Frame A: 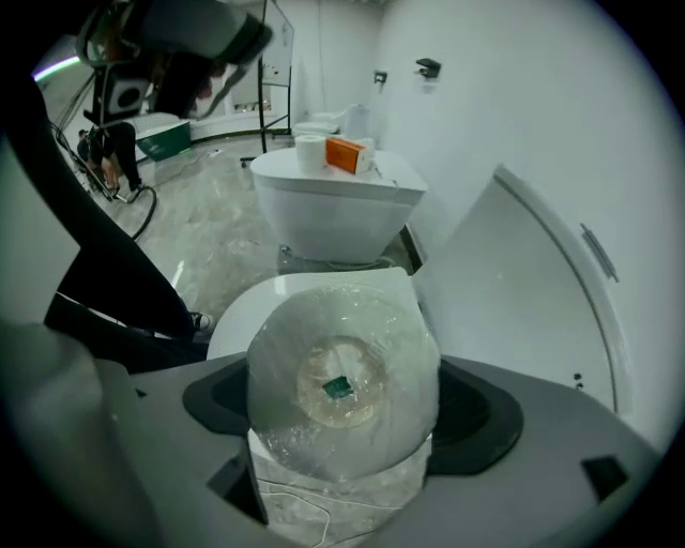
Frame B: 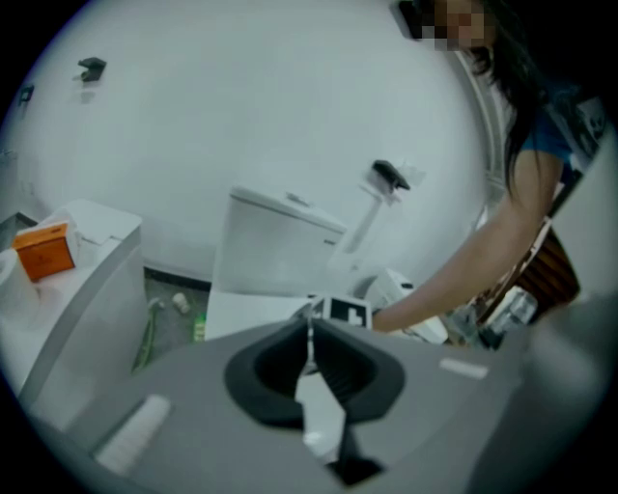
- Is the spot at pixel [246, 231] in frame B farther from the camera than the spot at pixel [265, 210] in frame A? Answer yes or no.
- no
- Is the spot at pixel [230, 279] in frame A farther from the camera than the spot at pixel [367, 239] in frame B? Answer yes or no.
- no
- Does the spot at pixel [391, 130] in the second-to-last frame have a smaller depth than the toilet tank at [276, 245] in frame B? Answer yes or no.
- no
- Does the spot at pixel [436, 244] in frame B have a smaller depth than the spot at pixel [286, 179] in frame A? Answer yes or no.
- no
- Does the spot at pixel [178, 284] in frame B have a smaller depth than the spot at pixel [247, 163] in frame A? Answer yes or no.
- yes
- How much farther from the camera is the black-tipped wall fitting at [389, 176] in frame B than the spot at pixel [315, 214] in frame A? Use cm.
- 16.0cm
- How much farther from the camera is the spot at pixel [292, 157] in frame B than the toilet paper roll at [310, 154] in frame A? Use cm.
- 13.7cm
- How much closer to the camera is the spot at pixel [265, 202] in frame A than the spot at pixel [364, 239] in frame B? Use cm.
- 41.4cm
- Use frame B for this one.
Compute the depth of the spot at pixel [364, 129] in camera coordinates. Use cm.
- 61.2cm
